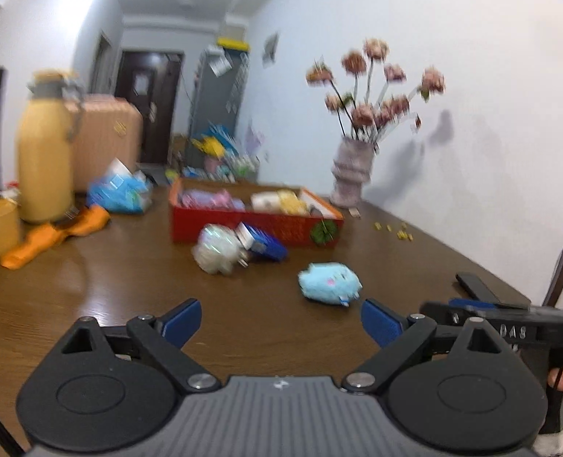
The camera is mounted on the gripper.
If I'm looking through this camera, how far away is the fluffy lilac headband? Not in the image
The light blue plush toy is how far from the camera? 357 mm
How far does the surface at 331,353 sit from the surface at 479,154? 734 mm
Say how far the red box seen at 256,222 is from the surface at 224,122. 2938 mm
